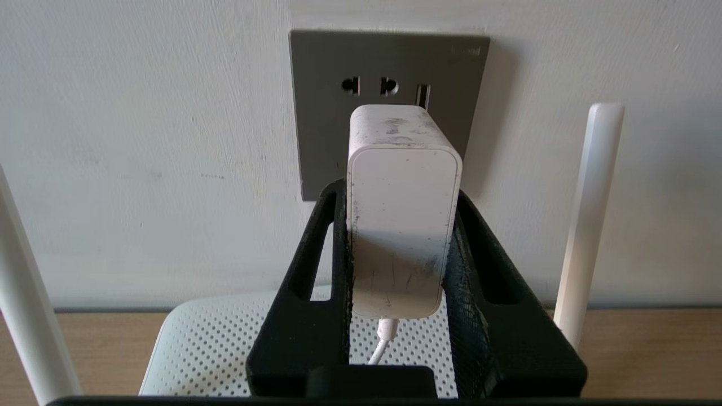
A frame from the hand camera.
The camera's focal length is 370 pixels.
Depth to the adapter at <402, 185>, please. Measure in m. Number only. -> 0.095
Assess if the surface at <438, 334> is at a larger distance from the camera than the surface at <56, 77>. -> yes
Give me the range from the camera to the wall socket at <328, 112>. Measure in m. Number only. -> 0.180
What's the camera depth reading for the surface at <74, 71>? Measure in m. Number only. -> 0.172
How far away from the viewer does the surface at <481, 133> sit? Measure in m. Number only. -> 0.199
